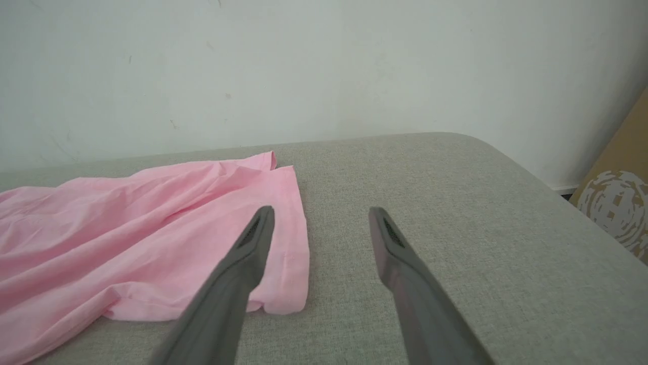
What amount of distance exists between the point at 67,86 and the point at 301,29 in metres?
0.43

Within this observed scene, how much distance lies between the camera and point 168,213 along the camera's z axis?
0.24 meters

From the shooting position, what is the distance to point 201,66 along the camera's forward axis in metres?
0.44

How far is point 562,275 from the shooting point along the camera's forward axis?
0.20 metres

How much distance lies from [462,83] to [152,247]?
0.60m

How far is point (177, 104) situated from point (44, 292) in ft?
1.31

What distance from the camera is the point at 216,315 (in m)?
0.06

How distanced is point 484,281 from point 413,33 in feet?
1.48

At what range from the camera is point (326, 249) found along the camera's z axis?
21.2cm

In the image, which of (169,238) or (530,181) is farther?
(530,181)

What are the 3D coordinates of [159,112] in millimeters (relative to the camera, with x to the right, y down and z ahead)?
(-319, -173, 477)

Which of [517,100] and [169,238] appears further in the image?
[517,100]

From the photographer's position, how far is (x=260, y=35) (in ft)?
1.39

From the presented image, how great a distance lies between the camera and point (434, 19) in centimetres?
44.0

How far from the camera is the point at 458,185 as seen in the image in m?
0.30

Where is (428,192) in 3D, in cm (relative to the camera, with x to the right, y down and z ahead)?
(11.8, -1.1, 28.3)

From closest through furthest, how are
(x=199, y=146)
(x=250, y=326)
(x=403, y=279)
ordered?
(x=403, y=279) < (x=250, y=326) < (x=199, y=146)
